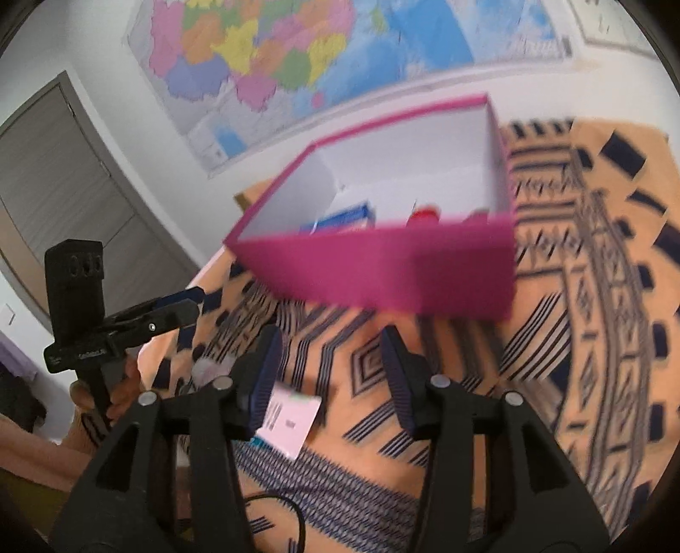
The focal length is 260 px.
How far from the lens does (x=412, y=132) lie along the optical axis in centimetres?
31.6

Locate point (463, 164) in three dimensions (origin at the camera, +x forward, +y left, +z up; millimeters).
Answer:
(314, -190, 145)

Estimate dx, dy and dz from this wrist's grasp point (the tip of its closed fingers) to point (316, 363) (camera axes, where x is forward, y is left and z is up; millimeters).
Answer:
(108, 13, -56)

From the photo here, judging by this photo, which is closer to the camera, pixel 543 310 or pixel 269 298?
pixel 543 310

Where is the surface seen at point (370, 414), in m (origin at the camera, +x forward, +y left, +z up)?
(0.176, -0.032, -0.112)

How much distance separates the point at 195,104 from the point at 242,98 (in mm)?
191

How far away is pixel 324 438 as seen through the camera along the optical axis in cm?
17.6

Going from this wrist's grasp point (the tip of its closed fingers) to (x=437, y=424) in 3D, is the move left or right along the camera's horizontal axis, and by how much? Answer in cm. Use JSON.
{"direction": "right", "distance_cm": 3.1}

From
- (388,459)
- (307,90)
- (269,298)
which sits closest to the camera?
(388,459)

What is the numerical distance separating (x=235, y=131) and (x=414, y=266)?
0.574 metres

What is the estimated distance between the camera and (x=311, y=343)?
25.9 centimetres

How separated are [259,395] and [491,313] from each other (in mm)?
175

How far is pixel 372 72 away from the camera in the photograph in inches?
12.26

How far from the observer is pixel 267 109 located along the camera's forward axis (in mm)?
456

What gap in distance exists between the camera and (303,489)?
5.74 inches

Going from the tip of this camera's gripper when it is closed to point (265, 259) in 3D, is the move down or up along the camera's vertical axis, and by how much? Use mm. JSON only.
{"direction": "up", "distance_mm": 45}

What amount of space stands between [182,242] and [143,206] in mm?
328

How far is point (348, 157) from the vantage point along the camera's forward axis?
1.313ft

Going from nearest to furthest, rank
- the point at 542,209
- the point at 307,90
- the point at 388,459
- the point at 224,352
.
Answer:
the point at 388,459 → the point at 542,209 → the point at 224,352 → the point at 307,90

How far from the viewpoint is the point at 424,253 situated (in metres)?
0.156

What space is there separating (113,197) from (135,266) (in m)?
0.410

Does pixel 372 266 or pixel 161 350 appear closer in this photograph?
pixel 372 266

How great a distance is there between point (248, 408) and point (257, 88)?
54.9 cm

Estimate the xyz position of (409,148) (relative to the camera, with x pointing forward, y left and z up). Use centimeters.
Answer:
(33.7, -11.5, 17.1)

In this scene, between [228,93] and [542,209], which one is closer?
[542,209]

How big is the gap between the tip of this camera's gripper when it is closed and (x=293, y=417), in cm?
9.1

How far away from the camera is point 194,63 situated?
0.415 m
